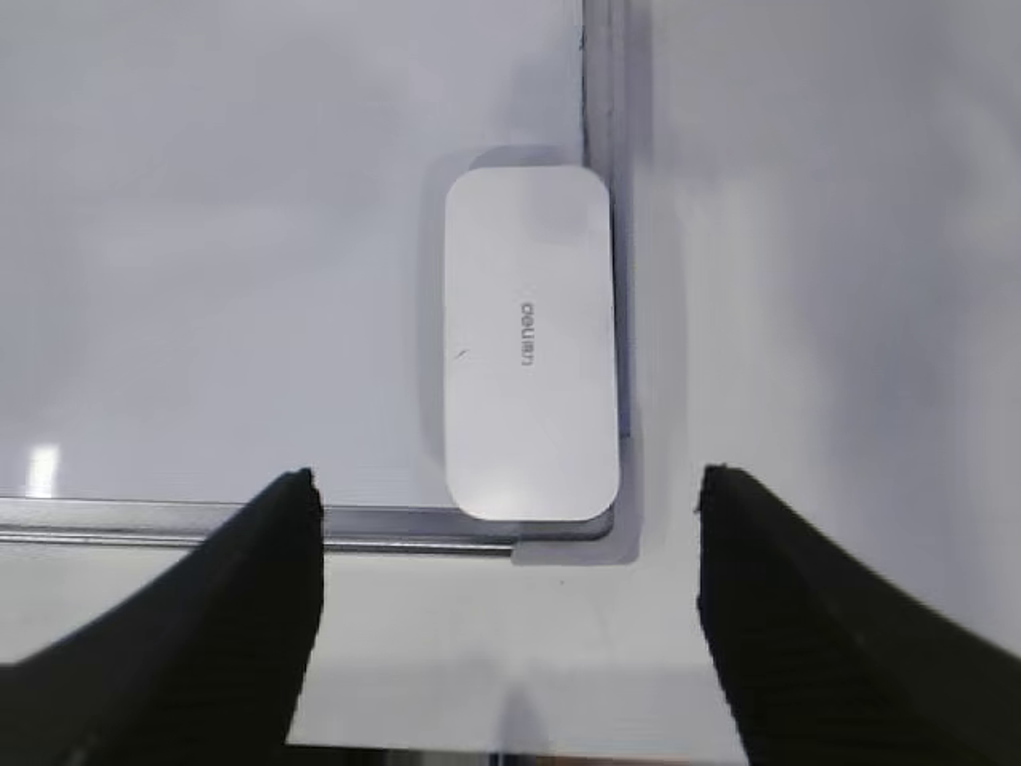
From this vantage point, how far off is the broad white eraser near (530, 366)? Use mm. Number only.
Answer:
276
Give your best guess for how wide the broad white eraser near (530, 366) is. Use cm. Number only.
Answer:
6.0
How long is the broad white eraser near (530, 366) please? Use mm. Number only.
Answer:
131
